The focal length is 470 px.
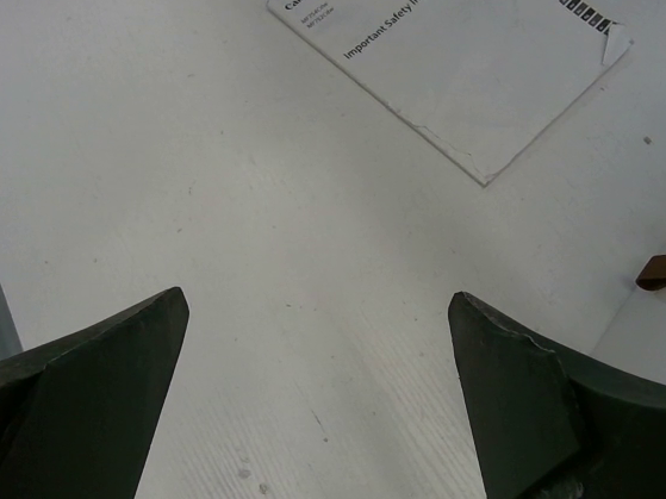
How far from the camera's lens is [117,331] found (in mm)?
107

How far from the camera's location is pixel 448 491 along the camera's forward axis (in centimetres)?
28.1

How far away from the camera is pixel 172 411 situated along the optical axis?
1.004ft

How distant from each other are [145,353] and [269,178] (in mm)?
254

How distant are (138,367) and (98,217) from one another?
28.1cm

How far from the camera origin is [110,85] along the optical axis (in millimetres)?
402

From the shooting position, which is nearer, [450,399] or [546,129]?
[450,399]

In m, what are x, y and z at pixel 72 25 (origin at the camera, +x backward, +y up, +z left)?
(-0.428, 0.207, 0.241)

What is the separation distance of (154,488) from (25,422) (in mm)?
255

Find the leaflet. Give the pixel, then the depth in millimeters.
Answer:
[455, 54], 390 millimeters

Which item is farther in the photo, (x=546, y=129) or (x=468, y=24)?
(x=468, y=24)

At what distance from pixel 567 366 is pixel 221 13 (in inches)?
17.18

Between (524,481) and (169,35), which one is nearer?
(524,481)

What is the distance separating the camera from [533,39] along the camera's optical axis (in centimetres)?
39.2

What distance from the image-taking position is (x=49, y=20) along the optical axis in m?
0.432

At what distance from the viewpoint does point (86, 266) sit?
13.58 inches

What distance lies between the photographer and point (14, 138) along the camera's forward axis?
0.388m

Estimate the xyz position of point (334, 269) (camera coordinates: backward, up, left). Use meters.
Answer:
(-0.334, -0.014, -0.001)
